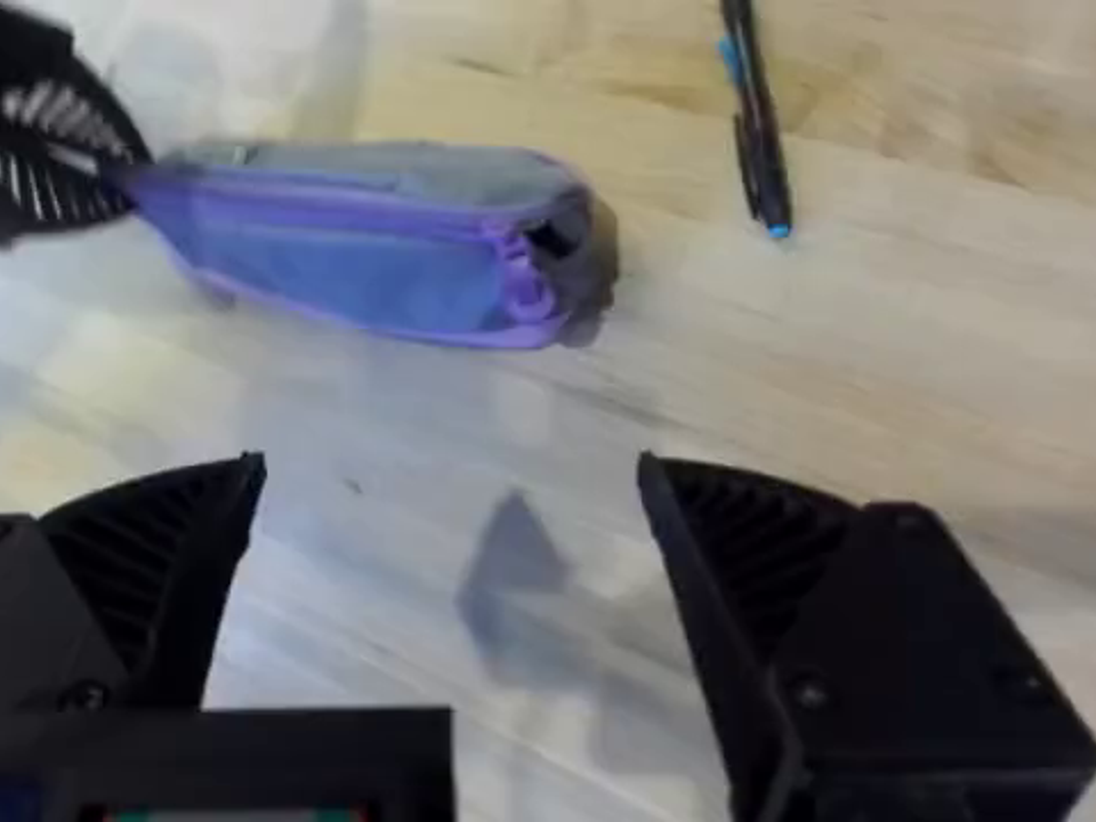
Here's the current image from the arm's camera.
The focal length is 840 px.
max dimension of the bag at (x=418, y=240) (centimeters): 18.1
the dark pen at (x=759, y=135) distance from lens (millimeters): 350
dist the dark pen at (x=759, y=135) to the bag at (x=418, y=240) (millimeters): 157
